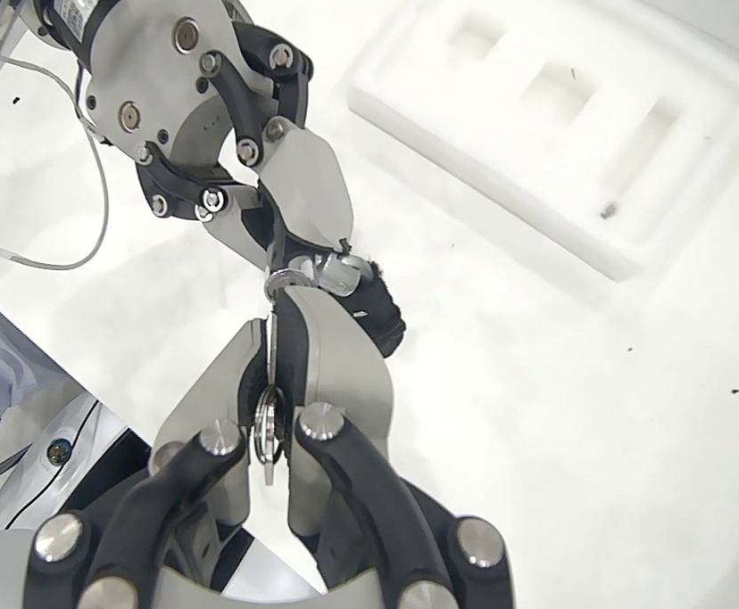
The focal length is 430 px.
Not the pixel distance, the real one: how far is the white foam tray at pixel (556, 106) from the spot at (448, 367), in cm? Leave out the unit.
24.8
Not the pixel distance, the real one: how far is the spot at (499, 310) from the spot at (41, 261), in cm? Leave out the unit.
48.7
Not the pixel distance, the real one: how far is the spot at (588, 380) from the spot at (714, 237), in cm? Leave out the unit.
16.9
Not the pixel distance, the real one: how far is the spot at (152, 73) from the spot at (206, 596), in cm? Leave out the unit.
18.0
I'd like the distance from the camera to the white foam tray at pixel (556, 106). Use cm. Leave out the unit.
40.3
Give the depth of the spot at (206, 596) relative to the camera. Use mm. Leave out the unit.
56
